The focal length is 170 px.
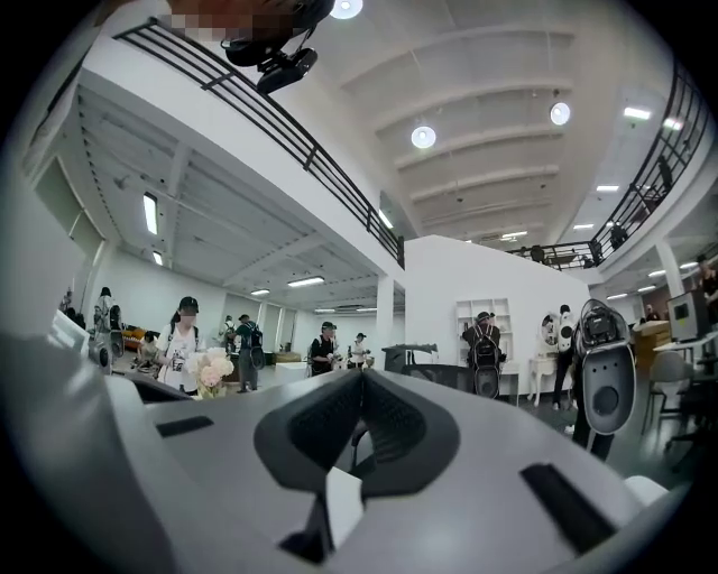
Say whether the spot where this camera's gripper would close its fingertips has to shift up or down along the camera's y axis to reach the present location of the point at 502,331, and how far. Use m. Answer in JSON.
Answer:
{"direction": "down", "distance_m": 0.776}

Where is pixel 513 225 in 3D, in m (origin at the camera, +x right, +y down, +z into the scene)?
(7.206, -2.923, 6.179)

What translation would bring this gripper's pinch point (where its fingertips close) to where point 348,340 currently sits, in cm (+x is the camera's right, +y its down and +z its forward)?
(-58.1, 233.3, 729.6)

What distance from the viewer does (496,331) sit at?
7.127 ft

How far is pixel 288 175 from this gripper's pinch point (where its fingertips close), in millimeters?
2049

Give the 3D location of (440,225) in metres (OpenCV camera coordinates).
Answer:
(3.671, -2.865, 7.216)

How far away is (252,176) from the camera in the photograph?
1.244 meters

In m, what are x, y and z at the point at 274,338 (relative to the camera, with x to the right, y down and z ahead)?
(-3.911, 2.281, 6.949)

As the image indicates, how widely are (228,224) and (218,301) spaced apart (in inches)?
187.10

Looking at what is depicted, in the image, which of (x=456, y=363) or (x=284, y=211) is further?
(x=456, y=363)

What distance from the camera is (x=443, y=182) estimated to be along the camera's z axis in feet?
17.250

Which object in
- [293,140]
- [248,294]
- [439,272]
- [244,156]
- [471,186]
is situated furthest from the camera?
[248,294]

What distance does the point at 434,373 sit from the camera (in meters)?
1.000

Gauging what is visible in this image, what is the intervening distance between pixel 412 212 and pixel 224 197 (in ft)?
19.208

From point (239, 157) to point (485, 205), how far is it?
7.998 meters

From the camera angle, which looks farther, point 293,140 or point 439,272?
point 439,272

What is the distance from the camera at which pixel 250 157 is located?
1.149 m

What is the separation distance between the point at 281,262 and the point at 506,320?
15.990ft

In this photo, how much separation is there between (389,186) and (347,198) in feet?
7.751

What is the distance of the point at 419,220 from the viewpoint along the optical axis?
672.2 centimetres

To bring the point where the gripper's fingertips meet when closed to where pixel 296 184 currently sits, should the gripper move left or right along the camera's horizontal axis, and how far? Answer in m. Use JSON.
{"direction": "left", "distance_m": 0.700}

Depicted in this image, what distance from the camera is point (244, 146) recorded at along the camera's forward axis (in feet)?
3.559

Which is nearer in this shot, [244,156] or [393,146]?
[244,156]

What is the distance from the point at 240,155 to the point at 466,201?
7374mm

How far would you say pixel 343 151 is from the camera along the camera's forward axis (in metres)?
3.040

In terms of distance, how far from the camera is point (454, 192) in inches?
214.33

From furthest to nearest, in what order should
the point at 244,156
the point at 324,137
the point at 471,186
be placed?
the point at 471,186 → the point at 324,137 → the point at 244,156
